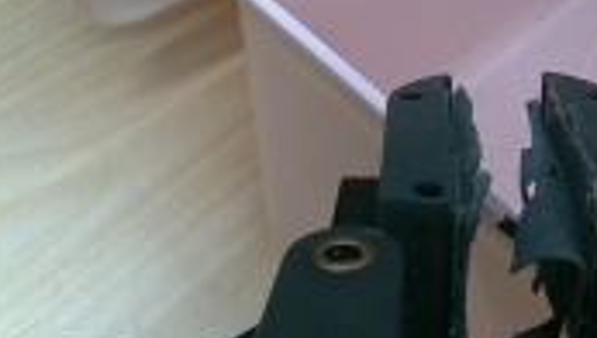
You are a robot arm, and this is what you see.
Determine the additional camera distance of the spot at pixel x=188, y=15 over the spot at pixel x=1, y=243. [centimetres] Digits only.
4.4
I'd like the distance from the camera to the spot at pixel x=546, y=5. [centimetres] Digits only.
28.2
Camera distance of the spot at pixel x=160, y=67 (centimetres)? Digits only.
27.7
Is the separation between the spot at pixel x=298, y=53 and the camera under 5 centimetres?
no
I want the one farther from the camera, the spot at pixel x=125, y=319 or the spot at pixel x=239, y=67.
spot at pixel x=239, y=67
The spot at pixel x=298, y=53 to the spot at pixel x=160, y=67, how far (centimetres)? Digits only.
17.1
